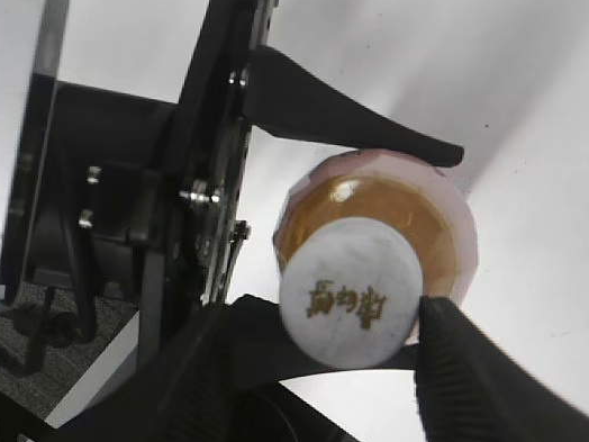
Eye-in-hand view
Centering the tool tip on the cap @ 351,290 calls for a sideways translation of 0.5 centimetres to the right.
